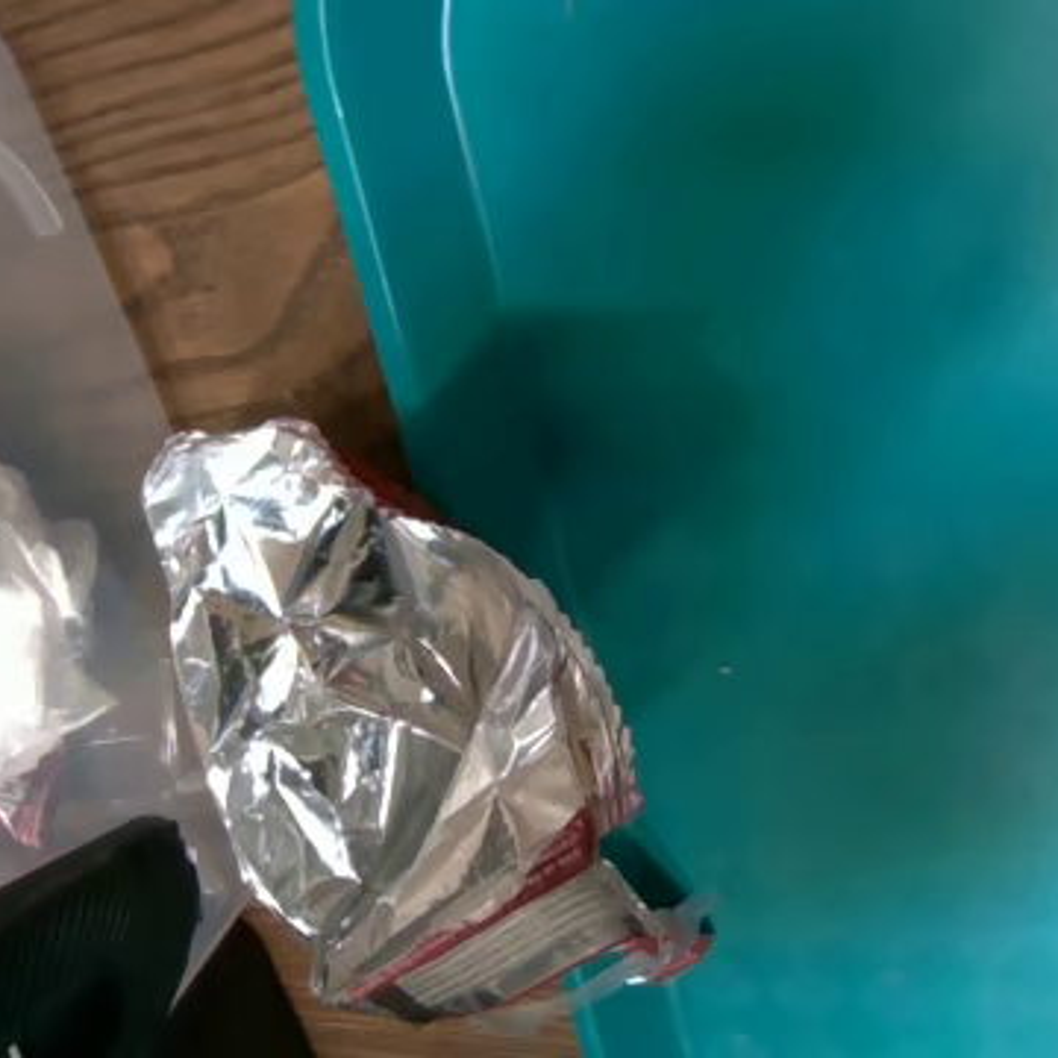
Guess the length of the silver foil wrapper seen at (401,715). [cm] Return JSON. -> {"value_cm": 8.0}
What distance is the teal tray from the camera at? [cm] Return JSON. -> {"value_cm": 13.9}
